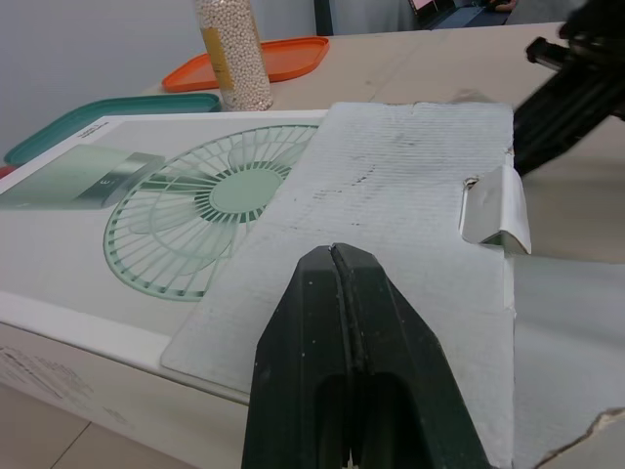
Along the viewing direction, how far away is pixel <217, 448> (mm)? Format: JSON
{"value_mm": 120}

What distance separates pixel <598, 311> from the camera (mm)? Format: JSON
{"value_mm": 175}

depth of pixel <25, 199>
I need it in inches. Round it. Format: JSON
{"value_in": 7}

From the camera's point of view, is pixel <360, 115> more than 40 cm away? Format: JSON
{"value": false}

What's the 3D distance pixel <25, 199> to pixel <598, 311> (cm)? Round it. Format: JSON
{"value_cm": 27}

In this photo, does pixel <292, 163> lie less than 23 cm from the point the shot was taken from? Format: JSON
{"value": true}

